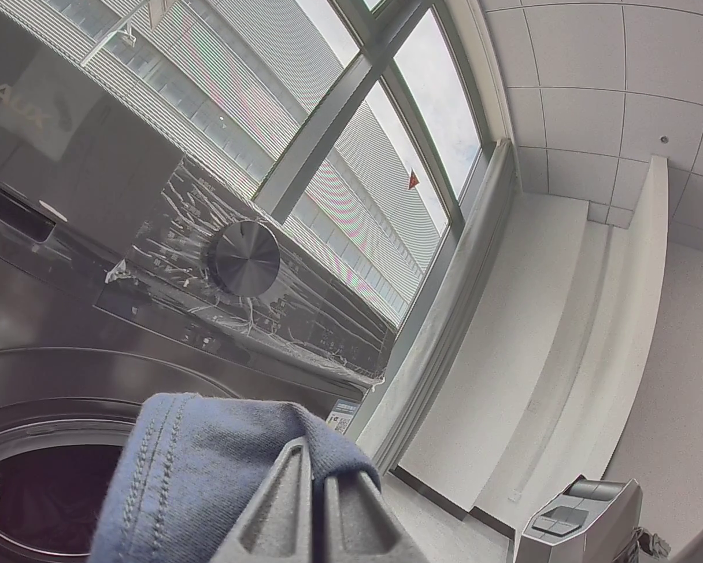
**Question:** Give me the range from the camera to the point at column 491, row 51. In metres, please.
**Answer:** 1.62 m

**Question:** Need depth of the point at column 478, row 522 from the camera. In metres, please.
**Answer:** 1.99 m

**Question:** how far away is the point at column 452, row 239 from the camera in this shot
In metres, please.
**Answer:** 2.32 m

